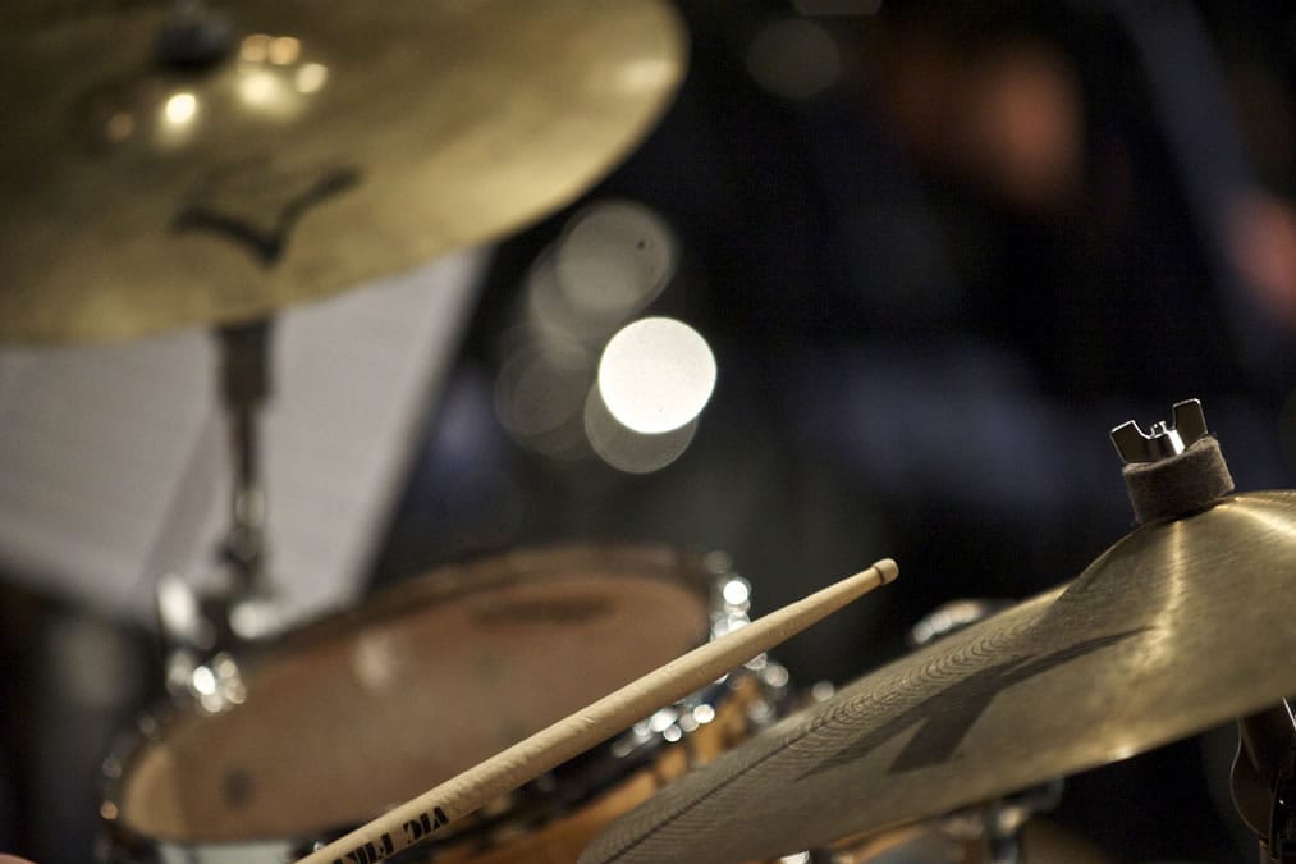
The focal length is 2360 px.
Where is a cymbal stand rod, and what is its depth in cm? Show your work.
Pixel: (246, 446)
Edges: (246, 323), (246, 593)
Apparent size = 593 - 323 = 270 px
Real size: about 15.1 cm
Depth = focal length * real size / apparent size = 2360 * 15.1 / 270 = 132.0 cm
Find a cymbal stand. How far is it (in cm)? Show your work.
Pixel: (239, 545)
Edges: (202, 708), (261, 318)
Apparent size = sqrt((261 - 202)^2 + (708 - 318)^2) = 394 px
Real size: about 22.0 cm
Depth = focal length * real size / apparent size = 2360 * 22.0 / 394 = 131.8 cm
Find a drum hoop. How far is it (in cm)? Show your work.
Pixel: (525, 801)
Edges: (97, 853), (746, 604)
Apparent size = sqrt((746 - 97)^2 + (853 - 604)^2) = 695 px
Real size: about 28.1 cm
Depth = focal length * real size / apparent size = 2360 * 28.1 / 695 = 95.4 cm
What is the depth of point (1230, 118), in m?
1.760
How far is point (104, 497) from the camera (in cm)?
161.3
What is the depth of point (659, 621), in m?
1.109
